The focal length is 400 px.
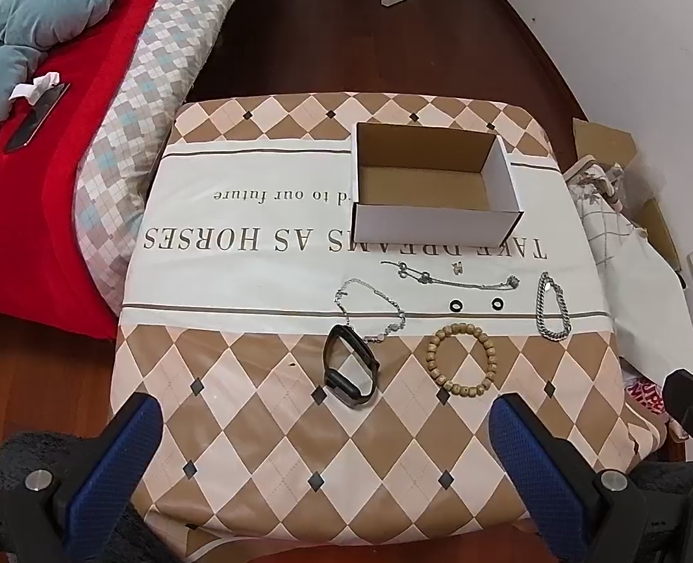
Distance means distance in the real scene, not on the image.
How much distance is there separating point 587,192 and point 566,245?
49.5 cm

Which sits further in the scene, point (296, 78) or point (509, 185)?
point (296, 78)

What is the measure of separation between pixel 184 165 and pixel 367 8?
158.1 centimetres

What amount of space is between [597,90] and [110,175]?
142.1 centimetres

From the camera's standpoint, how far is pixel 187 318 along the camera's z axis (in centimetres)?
39.6

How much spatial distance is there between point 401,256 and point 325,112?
0.256 m

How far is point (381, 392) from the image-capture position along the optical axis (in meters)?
0.374

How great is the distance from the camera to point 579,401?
0.371 meters

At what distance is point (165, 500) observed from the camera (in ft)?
1.020

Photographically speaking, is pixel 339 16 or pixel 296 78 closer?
pixel 296 78

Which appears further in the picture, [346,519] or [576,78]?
[576,78]

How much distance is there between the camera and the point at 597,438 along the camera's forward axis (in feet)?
1.152

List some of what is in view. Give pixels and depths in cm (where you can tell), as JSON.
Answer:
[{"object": "wooden bead bracelet", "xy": [461, 362]}, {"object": "black band", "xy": [351, 368]}, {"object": "bed", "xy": [62, 99], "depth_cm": 48.8}, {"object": "thin silver necklace", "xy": [373, 310]}, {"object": "chunky silver chain", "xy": [552, 306]}, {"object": "cloth-covered table", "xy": [256, 423], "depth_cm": 35.4}]

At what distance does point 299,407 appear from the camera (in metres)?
0.363

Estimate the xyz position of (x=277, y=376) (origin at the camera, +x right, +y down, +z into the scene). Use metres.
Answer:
(-0.066, 0.092, 0.375)

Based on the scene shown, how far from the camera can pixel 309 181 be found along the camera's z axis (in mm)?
483

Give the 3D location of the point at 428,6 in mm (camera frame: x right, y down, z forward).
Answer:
(426, -1345, 1596)

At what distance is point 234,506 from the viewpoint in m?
0.315
